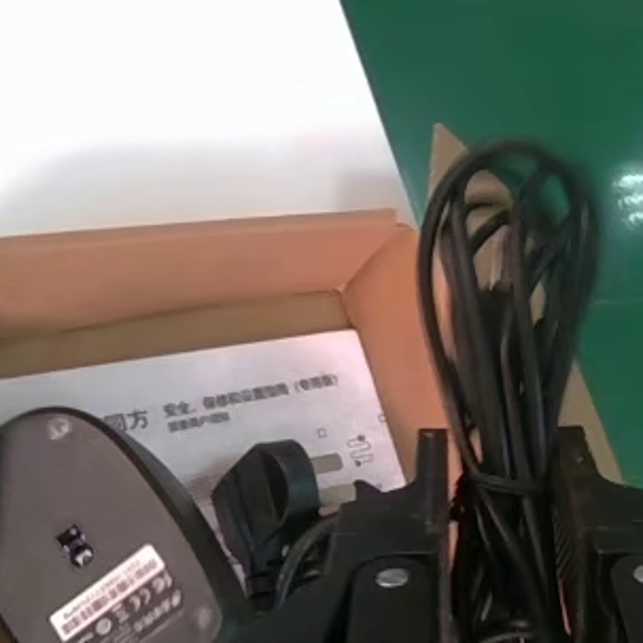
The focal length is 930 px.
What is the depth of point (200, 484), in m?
0.317
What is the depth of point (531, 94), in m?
1.734
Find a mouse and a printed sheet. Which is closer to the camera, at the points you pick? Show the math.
Mouse: at (90, 569), depth ≈ 26.3 cm
Printed sheet: at (177, 402), depth ≈ 32.1 cm
Depths: 26.3 < 32.1
Answer: mouse
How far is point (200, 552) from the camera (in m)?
0.268
